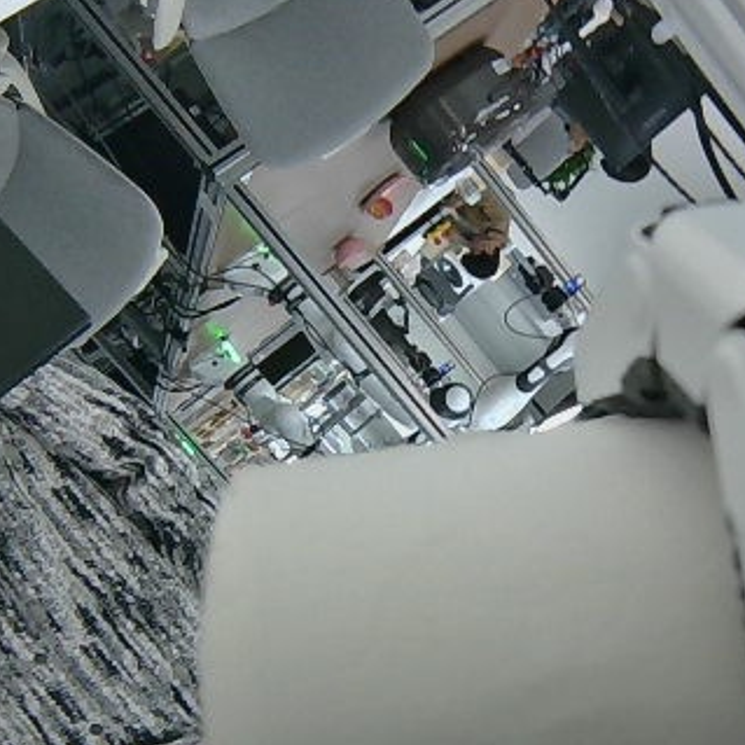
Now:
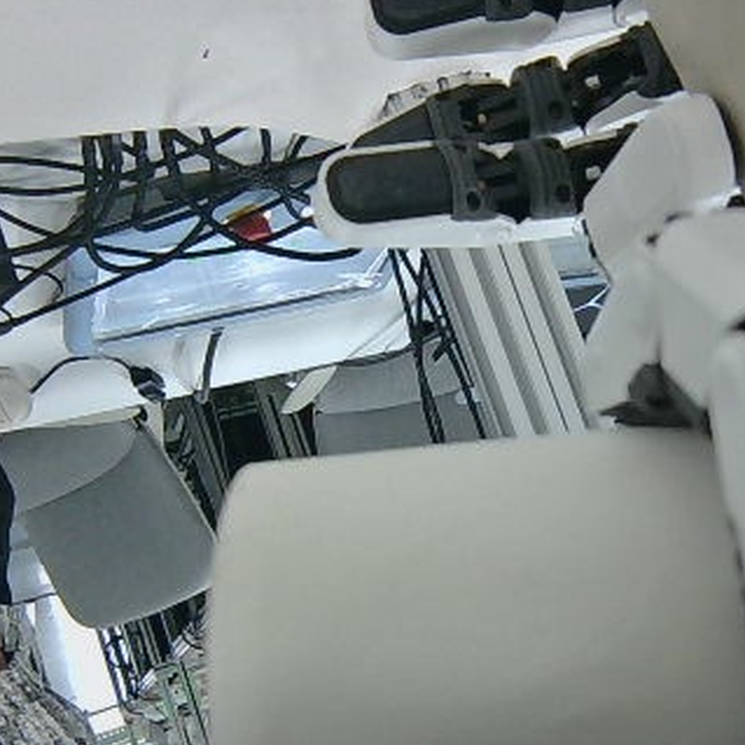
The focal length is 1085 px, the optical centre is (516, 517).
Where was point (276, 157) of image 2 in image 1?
out of view
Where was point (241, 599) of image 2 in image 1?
moved
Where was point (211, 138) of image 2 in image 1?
out of view
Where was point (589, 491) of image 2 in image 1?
moved
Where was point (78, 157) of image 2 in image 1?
out of view
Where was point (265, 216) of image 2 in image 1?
out of view
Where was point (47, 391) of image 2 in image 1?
out of view
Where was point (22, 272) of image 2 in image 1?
out of view
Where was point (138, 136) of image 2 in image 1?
out of view
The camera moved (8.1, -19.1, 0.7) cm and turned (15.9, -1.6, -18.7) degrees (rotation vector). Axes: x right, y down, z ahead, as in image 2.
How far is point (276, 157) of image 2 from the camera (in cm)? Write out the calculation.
In image 1: out of view, so can't triangulate
Depth ≈ 70.5 cm
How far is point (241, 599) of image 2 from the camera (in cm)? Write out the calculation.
In image 1: it moved, so can't triangulate
Depth ≈ 12.0 cm
